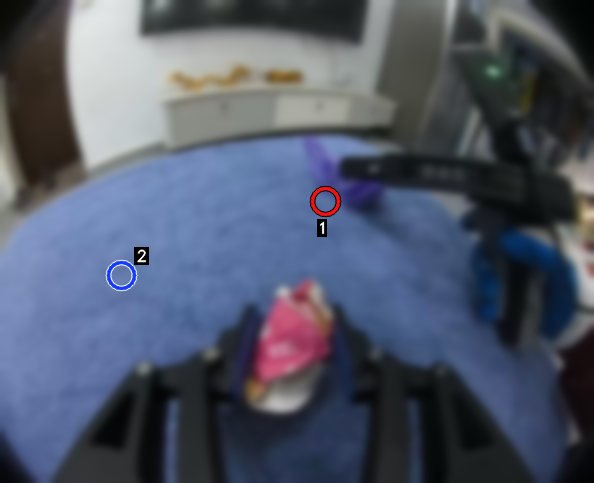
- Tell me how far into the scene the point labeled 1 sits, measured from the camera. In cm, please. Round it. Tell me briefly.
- Somewhere near 21 centimeters.
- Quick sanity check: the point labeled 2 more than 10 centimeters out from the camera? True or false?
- True.
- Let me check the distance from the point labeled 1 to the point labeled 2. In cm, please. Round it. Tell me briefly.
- roughly 19 centimeters
